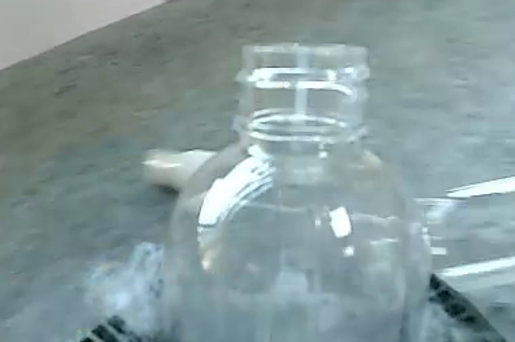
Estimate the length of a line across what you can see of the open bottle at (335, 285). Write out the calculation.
Real size ≈ 4.7 cm
Endpoints: (165, 282), (427, 287)
Apparent size = √((427 - 165)² + (287 - 282)²) = 262 px
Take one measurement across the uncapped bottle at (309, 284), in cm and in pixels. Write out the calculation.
Real size ≈ 4.6 cm
Endpoints: (165, 284), (424, 284)
Apparent size = 424 - 165 = 259 px
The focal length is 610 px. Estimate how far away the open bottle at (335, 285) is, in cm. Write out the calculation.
Distance = focal length × real size / apparent size = 610 × 4.7 / 262 = 10.9 cm
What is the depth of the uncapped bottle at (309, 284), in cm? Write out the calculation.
Distance = focal length × real size / apparent size = 610 × 4.6 / 259 = 10.8 cm
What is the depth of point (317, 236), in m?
0.10
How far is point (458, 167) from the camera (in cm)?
28.7
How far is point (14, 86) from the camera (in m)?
0.42
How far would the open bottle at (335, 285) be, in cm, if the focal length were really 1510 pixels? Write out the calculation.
Distance = focal length × real size / apparent size = 1510 × 4.7 / 262 = 27.1 cm
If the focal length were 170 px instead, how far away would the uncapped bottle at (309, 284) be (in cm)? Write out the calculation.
Distance = focal length × real size / apparent size = 170 × 4.6 / 259 = 3.0 cm
